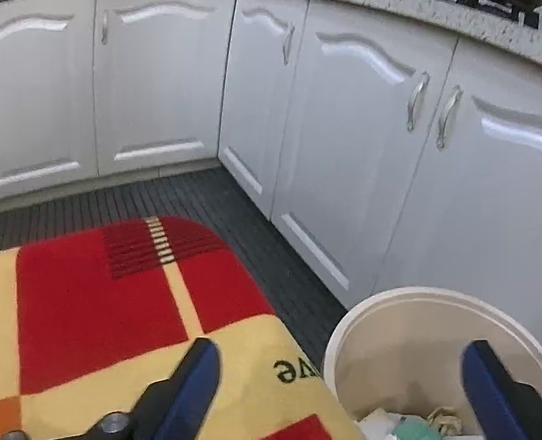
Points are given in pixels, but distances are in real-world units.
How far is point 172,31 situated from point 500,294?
1180mm

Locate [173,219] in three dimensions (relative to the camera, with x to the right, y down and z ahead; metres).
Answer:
(-0.093, -0.001, 0.365)

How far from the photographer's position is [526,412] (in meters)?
0.07

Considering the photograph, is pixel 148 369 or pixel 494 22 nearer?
pixel 148 369

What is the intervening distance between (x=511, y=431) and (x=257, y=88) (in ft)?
3.75

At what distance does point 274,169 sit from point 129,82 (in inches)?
23.02

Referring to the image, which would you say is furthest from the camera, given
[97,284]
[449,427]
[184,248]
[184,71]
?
[184,71]

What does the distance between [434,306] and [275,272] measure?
2.229 feet

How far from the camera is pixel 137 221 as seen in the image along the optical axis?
13.92 inches

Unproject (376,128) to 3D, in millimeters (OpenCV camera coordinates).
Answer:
(195, -176, 707)

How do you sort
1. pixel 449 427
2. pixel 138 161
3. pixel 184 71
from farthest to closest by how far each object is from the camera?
pixel 138 161, pixel 184 71, pixel 449 427

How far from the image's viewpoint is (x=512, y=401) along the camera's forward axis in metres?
0.07

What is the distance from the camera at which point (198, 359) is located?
0.10m

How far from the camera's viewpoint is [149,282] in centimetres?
29.0

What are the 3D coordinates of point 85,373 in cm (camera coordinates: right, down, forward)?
(-12.3, 9.3, 21.5)

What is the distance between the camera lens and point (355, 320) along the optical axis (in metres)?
0.37

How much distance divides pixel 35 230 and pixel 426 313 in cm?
118.8

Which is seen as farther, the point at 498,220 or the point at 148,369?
the point at 498,220

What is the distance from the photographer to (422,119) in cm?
60.4

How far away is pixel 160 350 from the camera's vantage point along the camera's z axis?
0.784ft

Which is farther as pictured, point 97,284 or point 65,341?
point 97,284

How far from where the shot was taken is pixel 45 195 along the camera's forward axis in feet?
4.04

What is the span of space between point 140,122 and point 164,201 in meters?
0.29
